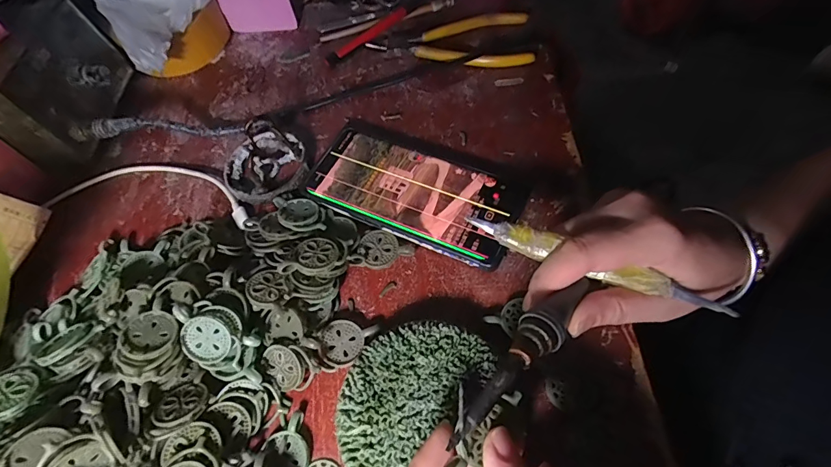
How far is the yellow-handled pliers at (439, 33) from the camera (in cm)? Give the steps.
Edges: (365, 45), (535, 58)
Physical span across the line of sight ~ 16.1 cm
Span in the image = sqrt((535 - 365)**2 + (58 - 45)**2) = 170 px
Focal length ~ 420 px
Depth = focal length * physical span / span in the image = 420 * 16.1 / 170 = 39.8 cm
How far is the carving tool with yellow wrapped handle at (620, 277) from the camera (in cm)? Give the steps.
Edges: (468, 222), (736, 312)
Physical span across the line of sight ~ 16.1 cm
Span in the image = sqrt((736 - 468)**2 + (312 - 222)**2) = 283 px
Depth = focal length * physical span / span in the image = 420 * 16.1 / 283 = 23.9 cm
